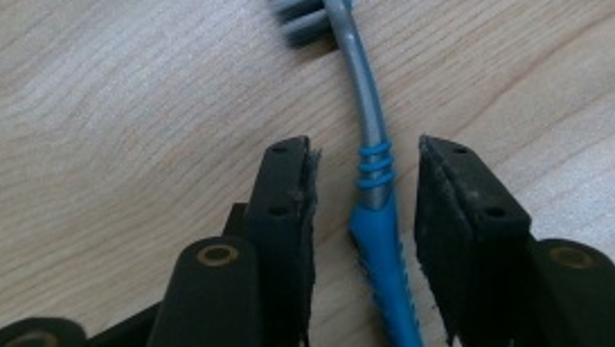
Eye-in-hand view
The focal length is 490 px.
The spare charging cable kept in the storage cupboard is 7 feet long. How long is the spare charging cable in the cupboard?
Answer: The spare charging cable is 7 feet long.
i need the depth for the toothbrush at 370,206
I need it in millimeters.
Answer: 109 millimetres
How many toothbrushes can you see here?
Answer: Just one
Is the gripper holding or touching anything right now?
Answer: No, the gripper doesn't appear to be holding or touching anything.
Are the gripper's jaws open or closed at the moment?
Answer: They are open
